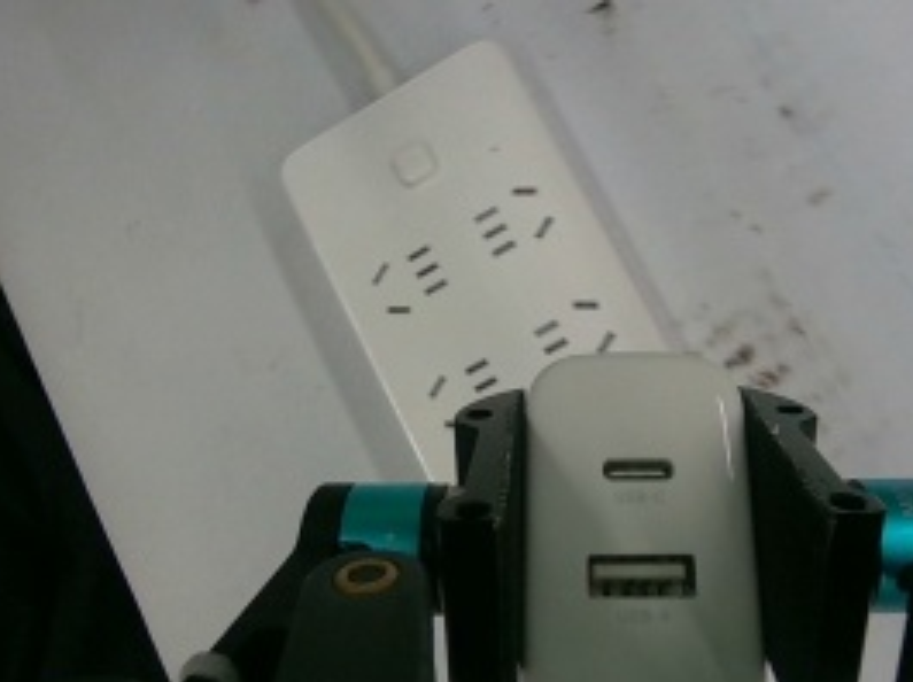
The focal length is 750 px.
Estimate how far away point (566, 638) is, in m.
0.094
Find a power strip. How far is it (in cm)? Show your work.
Pixel: (456, 232)
Edges: (352, 322), (584, 193)
Span in pixels = sqrt((584 - 352)**2 + (322 - 193)**2) = 265 px
Actual span ~ 8.5 cm
Depth = focal length * actual span / span in pixels = 750 * 8.5 / 265 = 24.1 cm
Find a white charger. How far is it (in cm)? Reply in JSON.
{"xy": [645, 649], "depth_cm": 9.4}
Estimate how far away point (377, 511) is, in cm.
8.6
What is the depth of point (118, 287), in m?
0.289
